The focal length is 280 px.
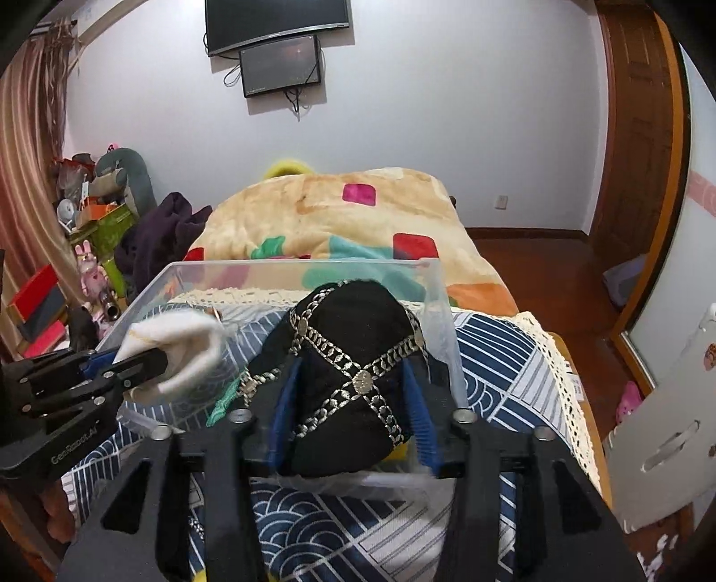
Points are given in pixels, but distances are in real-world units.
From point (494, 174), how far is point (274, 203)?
4.424 ft

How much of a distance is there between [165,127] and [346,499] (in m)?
1.806

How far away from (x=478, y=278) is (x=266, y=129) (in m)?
1.321

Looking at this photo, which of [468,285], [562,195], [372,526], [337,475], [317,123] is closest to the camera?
[337,475]

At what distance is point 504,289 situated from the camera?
40.5 cm

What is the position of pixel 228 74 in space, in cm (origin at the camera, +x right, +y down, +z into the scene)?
(-63.4, -116.0, 97.7)

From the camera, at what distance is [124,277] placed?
706 mm

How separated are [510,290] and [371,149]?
1015mm

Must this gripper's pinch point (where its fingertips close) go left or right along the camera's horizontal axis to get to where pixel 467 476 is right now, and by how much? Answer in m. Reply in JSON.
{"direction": "right", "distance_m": 0.028}

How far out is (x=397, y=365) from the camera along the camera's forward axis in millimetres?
112

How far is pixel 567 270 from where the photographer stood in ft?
4.310

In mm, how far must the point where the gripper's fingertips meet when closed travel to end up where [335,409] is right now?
31

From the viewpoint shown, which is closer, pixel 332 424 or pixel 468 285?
pixel 332 424

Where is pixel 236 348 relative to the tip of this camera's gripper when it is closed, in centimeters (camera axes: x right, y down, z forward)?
(-10.7, 1.1, 11.2)

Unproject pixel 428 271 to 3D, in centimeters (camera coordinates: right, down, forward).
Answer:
(5.9, -1.9, 20.3)

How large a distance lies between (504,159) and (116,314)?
2002mm

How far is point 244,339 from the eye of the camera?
9.87 inches

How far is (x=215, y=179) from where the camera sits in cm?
134.9

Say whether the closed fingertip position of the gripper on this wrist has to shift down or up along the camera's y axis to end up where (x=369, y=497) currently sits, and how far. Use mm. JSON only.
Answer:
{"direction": "down", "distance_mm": 84}

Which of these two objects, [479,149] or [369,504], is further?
[479,149]

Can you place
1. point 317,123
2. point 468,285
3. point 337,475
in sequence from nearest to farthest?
point 337,475
point 468,285
point 317,123

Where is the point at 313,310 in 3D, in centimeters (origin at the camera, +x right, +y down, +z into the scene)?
(-1.6, 0.6, 12.1)

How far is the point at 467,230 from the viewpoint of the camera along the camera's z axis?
1579 millimetres

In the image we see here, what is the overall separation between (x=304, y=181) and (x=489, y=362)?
2.214ft

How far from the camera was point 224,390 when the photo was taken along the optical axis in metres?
0.199

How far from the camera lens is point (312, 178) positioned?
71.8 cm

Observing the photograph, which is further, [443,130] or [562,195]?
[562,195]
